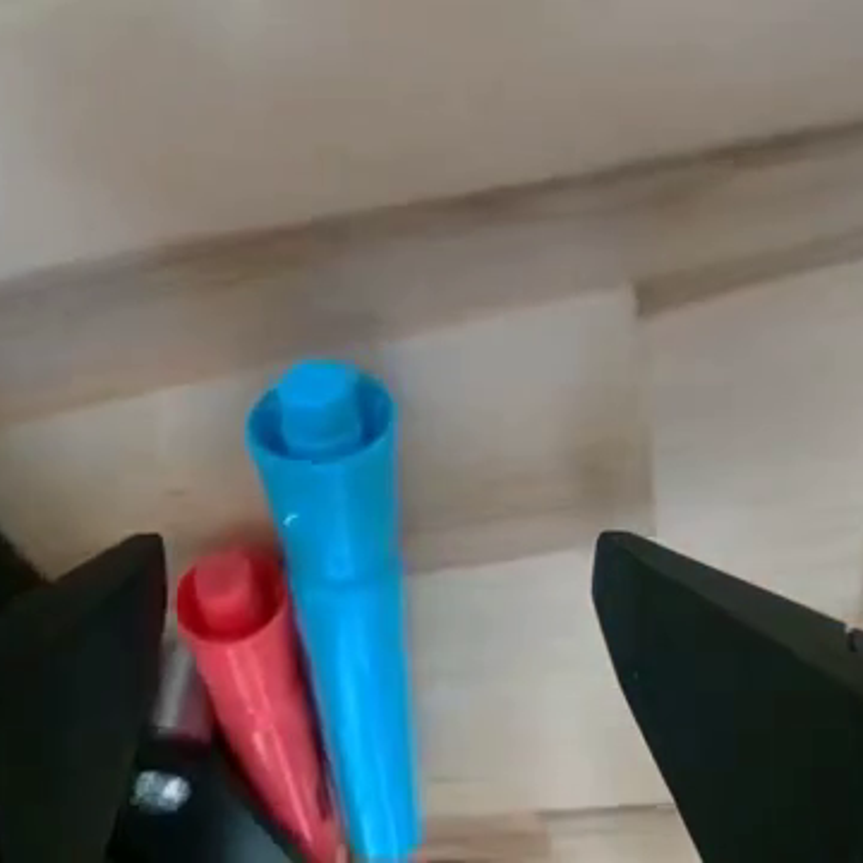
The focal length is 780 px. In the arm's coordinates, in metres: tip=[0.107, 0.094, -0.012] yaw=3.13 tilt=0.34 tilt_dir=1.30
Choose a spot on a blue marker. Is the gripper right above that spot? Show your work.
Blue marker: pixel (336, 598)
Spot straight below the gripper: (389, 573)
Offset right in the image ≈ -0.007 m
Offset up in the image ≈ -0.001 m
Image right, in the arm's axes = (cos(yaw), sin(yaw)) = (cos(3.13), sin(3.13)) = (-1.000, 0.012)
Image up, in the arm's axes = (-sin(yaw), cos(yaw)) = (-0.012, -1.000)
Move = offset right × image right + offset up × image up = -0.007 × (-1.000, 0.012) + (-0.001) × (-0.012, -1.000) = (0.007, 0.001) m
Goal = tip + move = (0.107, 0.094) + (0.007, 0.001) = (0.114, 0.095) m
Length of the move = √(0.007² + 0.001²) = 0.007 m
Lined up (within 0.02 m)? 0.007 < 0.02, so yes
